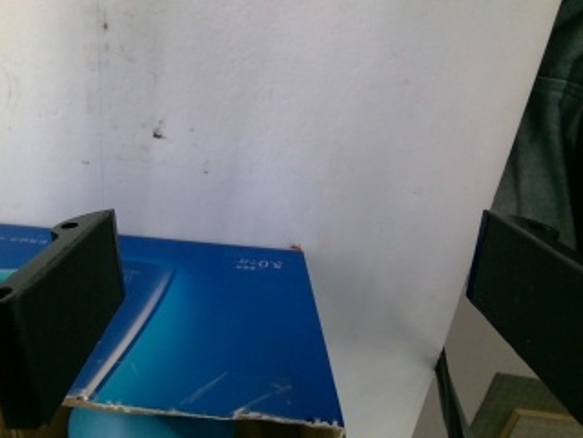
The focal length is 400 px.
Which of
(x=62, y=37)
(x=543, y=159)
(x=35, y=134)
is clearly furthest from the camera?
(x=543, y=159)

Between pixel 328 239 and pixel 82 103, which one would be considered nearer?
pixel 82 103

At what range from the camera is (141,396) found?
16.0 centimetres

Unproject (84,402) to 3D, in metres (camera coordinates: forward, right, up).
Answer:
(0.155, -0.085, -0.075)

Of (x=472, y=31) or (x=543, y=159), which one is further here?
(x=543, y=159)

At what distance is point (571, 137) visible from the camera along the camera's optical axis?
0.410 m

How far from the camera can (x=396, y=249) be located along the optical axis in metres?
0.327

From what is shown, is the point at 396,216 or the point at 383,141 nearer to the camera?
the point at 383,141

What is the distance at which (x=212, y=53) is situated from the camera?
0.851 feet

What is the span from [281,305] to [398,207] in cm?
13.0

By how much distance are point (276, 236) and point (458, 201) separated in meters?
0.144

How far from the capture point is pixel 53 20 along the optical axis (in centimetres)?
24.2

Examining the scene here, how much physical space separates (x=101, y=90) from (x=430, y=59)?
0.741ft

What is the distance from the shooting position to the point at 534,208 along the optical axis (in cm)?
44.6

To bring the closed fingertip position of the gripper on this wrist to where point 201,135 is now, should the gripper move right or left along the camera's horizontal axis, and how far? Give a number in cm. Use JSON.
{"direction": "left", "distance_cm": 6.5}

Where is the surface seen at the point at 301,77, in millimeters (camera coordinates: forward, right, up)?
(271, 6, 96)

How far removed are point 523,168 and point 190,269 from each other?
0.370 metres

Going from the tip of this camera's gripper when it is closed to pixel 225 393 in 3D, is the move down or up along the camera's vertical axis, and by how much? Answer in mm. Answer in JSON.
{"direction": "down", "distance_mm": 68}

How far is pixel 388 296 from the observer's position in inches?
13.52

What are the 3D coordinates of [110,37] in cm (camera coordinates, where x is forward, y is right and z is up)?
(24.9, -11.9, 11.9)

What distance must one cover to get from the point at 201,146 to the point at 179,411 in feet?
0.593

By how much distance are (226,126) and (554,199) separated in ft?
1.203

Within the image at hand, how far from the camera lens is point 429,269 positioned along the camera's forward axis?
33.7cm

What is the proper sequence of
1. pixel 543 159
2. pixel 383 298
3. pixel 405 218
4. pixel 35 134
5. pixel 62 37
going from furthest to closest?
1. pixel 543 159
2. pixel 383 298
3. pixel 405 218
4. pixel 35 134
5. pixel 62 37

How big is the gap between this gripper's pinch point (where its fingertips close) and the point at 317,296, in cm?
23.1

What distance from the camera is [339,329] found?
35.2 centimetres

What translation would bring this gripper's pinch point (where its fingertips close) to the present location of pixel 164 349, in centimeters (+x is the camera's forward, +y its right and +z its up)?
(7.5, -6.3, -5.6)
